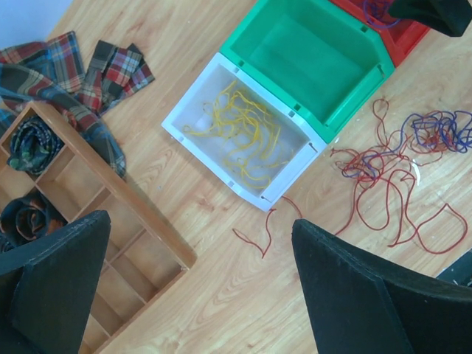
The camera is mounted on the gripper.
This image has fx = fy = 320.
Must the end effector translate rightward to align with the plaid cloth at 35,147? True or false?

false

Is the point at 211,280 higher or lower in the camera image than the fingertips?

lower

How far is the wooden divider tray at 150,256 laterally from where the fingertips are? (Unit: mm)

left: 82

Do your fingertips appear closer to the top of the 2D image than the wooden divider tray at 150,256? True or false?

true

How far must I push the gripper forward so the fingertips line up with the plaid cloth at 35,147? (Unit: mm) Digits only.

253

